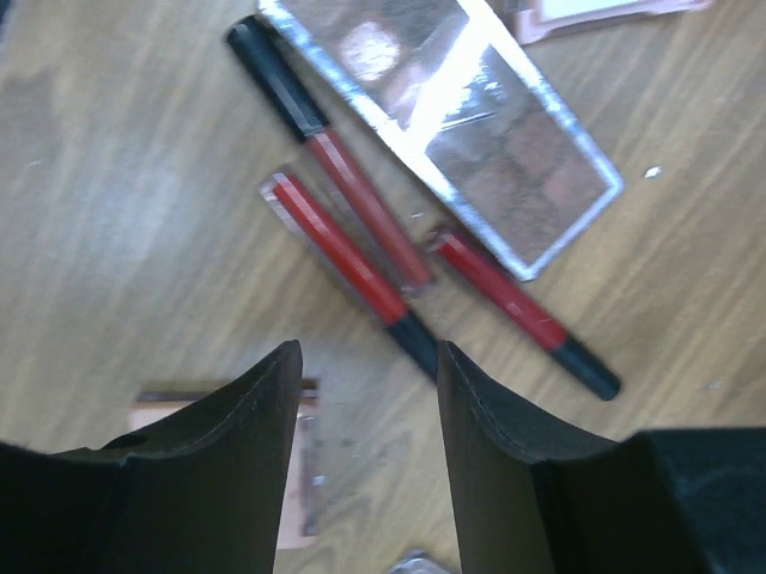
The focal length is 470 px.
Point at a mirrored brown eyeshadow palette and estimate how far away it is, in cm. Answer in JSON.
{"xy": [479, 132], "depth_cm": 15.9}
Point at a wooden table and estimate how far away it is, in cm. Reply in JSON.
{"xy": [120, 179], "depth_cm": 15.4}
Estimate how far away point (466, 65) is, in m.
0.152
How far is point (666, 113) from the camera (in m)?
0.176
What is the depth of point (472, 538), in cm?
9.0
